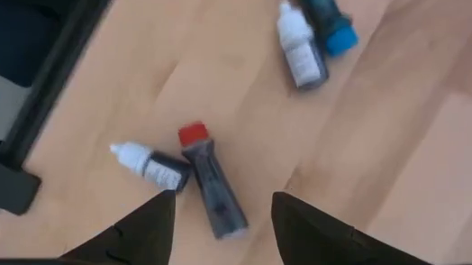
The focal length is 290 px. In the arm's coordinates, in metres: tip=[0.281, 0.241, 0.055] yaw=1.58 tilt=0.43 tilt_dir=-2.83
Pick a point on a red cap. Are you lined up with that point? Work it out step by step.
Red cap: pixel (193, 132)
Spot straight below the gripper: (234, 190)
Offset right in the picture ≈ -0.023 m
Offset up in the picture ≈ 0.031 m
Picture right, in the arm's axes = (cos(yaw), sin(yaw)) = (cos(1.58), sin(1.58)) = (-0.009, 1.000)
Picture up, in the arm's axes = (-sin(yaw), cos(yaw)) = (-1.000, -0.009)
Move = offset right · picture right + offset up · picture up = -0.023 · (-0.009, 1.000) + 0.031 · (-1.000, -0.009) = (-0.031, -0.023) m
Goal = tip + move = (0.281, 0.241) + (-0.031, -0.023) = (0.250, 0.218) m
Distance to move = √((-0.031)² + (-0.023)²) = 0.039 m
Lined up (within 0.02 m)? 0.039 ≥ 0.02, so no
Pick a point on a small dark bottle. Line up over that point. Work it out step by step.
Small dark bottle: pixel (227, 218)
Spot straight below the gripper: (234, 190)
Offset right in the picture ≈ -0.004 m
Offset up in the picture ≈ -0.015 m
Picture right, in the arm's axes = (cos(yaw), sin(yaw)) = (cos(1.58), sin(1.58)) = (-0.009, 1.000)
Picture up, in the arm's axes = (-sin(yaw), cos(yaw)) = (-1.000, -0.009)
Move = offset right · picture right + offset up · picture up = -0.004 · (-0.009, 1.000) + (-0.015) · (-1.000, -0.009) = (0.015, -0.004) m
Goal = tip + move = (0.281, 0.241) + (0.015, -0.004) = (0.296, 0.237) m
Distance to move = √(0.015² + (-0.004)²) = 0.016 m
Lined up before the move (within 0.02 m)? 0.016 < 0.02, so yes
